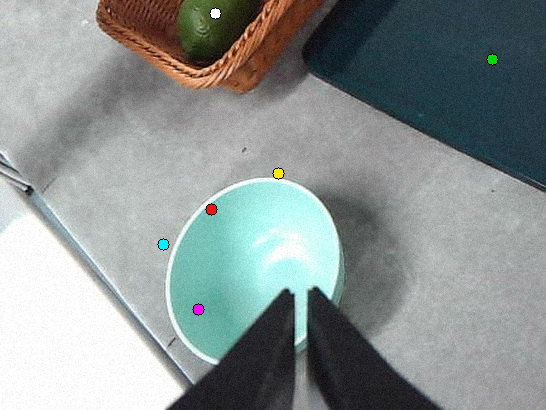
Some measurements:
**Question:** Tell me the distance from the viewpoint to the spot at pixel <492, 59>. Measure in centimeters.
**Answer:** 37.9 centimetres

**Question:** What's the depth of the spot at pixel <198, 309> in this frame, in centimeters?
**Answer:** 36.6 centimetres

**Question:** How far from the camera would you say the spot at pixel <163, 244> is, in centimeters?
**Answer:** 45.1 centimetres

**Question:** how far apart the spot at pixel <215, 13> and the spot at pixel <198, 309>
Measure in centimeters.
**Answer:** 24.9 centimetres

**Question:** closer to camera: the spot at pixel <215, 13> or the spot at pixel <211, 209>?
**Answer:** The spot at pixel <211, 209>

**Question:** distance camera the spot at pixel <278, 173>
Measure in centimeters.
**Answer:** 42.8 centimetres

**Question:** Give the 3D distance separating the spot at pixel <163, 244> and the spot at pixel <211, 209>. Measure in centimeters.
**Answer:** 9.2 centimetres

